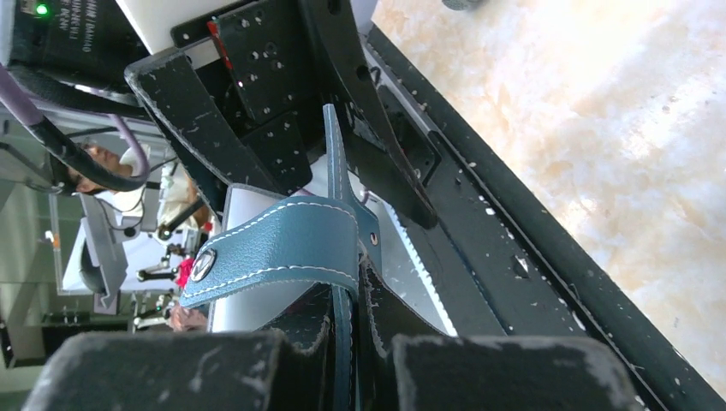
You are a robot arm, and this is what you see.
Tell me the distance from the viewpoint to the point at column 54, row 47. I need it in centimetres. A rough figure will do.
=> Around 17 cm
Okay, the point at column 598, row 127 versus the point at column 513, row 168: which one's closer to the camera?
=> The point at column 598, row 127
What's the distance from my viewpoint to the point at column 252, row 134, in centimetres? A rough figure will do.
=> Around 18 cm
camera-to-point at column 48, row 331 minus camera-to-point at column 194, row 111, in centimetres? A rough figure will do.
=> Around 313 cm
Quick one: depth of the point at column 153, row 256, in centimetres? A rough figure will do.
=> Around 310 cm
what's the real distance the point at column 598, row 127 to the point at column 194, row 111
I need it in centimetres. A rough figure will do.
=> Around 28 cm
